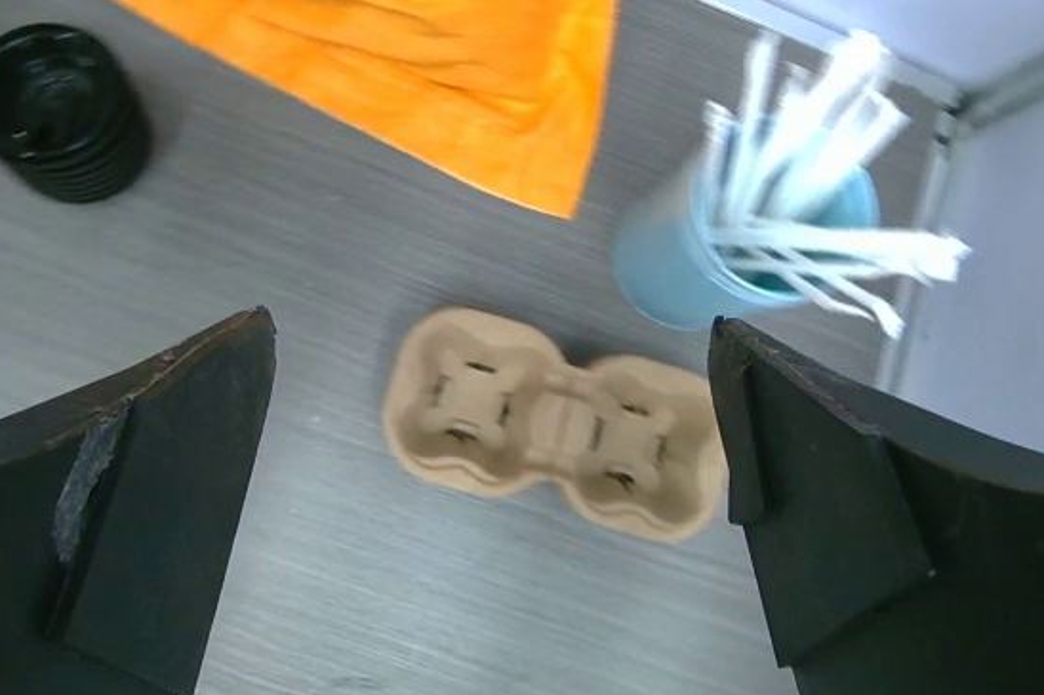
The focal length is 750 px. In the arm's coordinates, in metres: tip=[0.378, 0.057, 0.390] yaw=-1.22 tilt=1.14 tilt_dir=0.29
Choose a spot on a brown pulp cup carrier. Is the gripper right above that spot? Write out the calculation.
Brown pulp cup carrier: at (492, 416)
Where the gripper would land: (424, 408)
Gap right in the image ≈ 0.045 m
Gap up in the image ≈ -0.004 m
Image right, in the arm's axes = (cos(yaw), sin(yaw)) = (cos(-1.22), sin(-1.22)) = (0.344, -0.939)
Image up, in the arm's axes = (-sin(yaw), cos(yaw)) = (0.939, 0.344)
Move = gap right · image right + gap up · image up = 0.045 · (0.344, -0.939) + (-0.004) · (0.939, 0.344) = (0.012, -0.044) m
Target = tip + move = (0.378, 0.057) + (0.012, -0.044) = (0.390, 0.013) m
Distance to move = √(0.012² + (-0.044)²) = 0.046 m
Lined up (within 0.02 m)? 0.046 ≥ 0.02, so no
